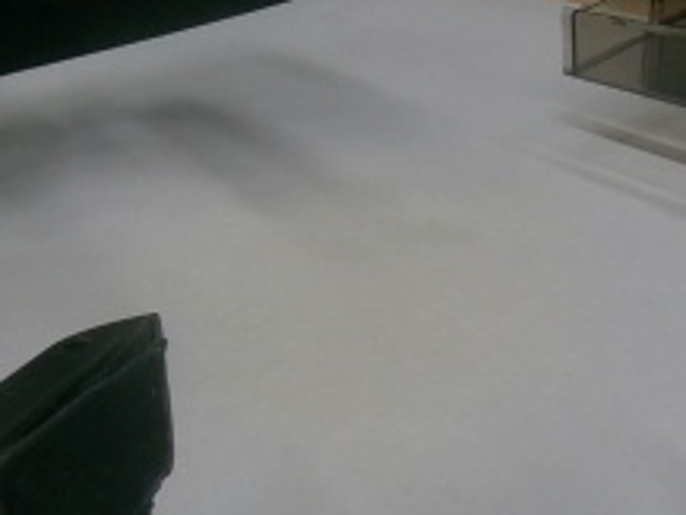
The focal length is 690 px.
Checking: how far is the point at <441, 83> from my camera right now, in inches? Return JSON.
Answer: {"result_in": 16.3}
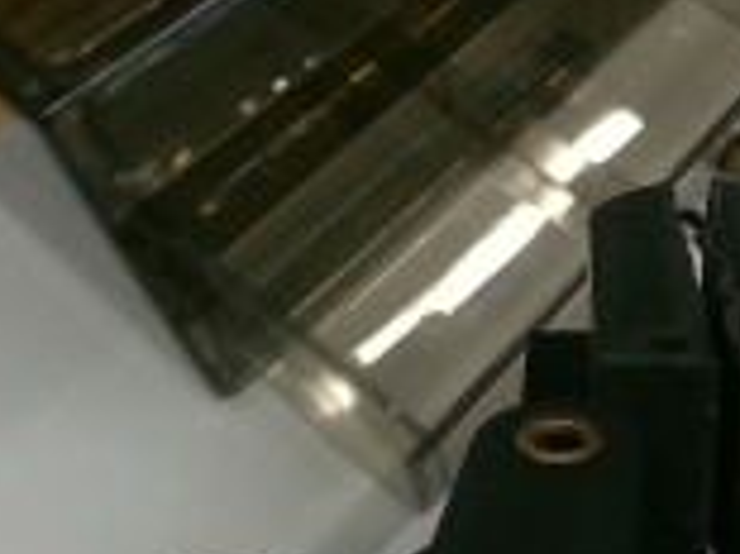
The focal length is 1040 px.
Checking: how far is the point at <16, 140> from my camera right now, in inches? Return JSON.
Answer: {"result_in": 9.6}
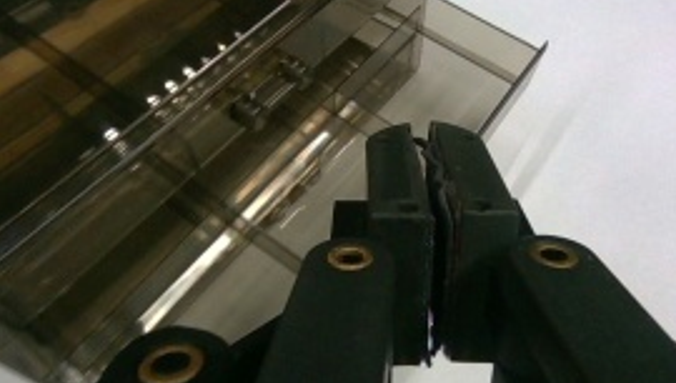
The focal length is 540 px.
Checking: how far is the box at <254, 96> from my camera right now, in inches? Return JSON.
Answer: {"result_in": 7.8}
